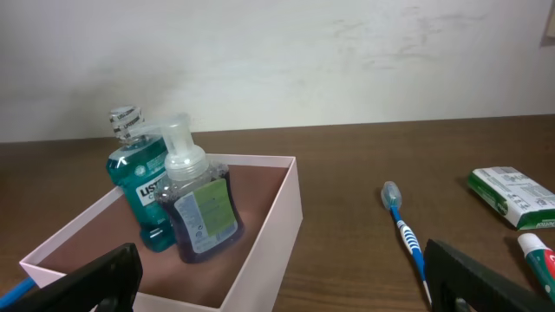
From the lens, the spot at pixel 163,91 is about twenty-six inches away.
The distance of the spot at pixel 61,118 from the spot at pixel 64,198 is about fifteen inches.
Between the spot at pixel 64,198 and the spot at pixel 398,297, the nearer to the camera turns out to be the spot at pixel 398,297.
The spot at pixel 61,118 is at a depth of thirty inches.
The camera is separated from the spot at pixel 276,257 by eleven inches.
